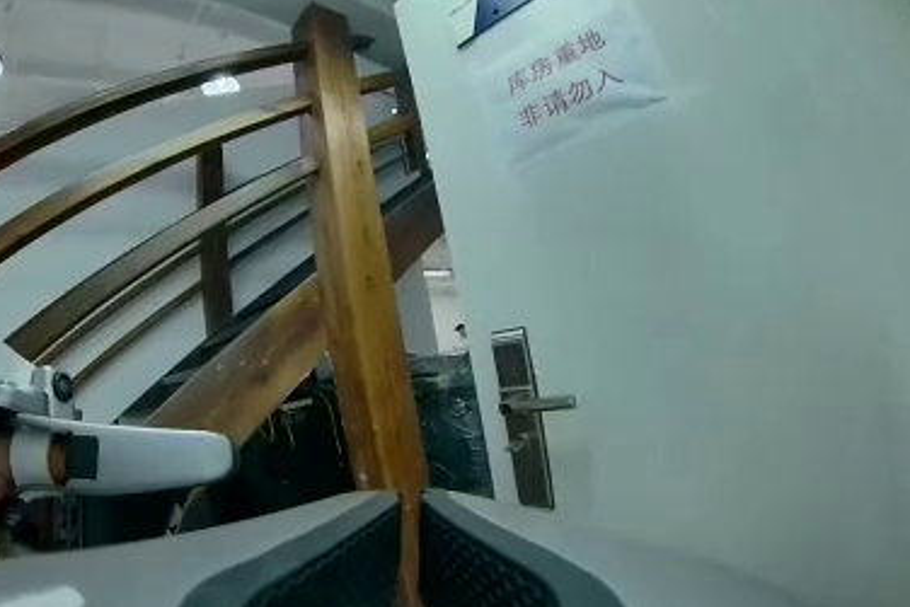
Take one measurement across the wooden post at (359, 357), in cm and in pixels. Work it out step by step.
Physical size ≈ 18.5 cm
Edges: (335, 362), (402, 351)
Size in pixels = √((402 − 335)² + (362 − 351)²) = 68 px
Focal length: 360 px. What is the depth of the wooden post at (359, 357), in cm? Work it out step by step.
Depth = focal length × physical size / size in pixels = 360 × 18.5 / 68 = 97.9 cm
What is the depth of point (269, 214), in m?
2.349
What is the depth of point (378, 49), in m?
1.300
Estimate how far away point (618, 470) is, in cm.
52.7
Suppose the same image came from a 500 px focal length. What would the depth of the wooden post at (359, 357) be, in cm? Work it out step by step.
Depth = focal length × physical size / size in pixels = 500 × 18.5 / 68 = 136.0 cm
